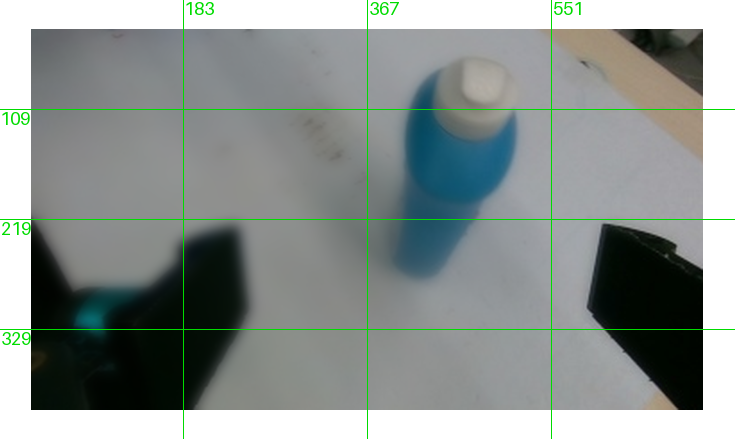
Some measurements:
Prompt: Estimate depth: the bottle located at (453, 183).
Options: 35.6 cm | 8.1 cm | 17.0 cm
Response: 17.0 cm

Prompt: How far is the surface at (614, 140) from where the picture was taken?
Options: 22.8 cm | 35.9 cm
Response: 35.9 cm

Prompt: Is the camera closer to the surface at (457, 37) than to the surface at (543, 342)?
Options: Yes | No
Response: No

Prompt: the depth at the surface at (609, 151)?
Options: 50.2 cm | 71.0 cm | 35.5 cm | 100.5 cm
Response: 35.5 cm

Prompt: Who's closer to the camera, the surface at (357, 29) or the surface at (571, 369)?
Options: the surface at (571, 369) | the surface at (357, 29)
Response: the surface at (571, 369)

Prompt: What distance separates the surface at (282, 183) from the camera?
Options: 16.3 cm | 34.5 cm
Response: 34.5 cm

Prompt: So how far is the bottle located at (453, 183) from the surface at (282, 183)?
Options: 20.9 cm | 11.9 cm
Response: 20.9 cm

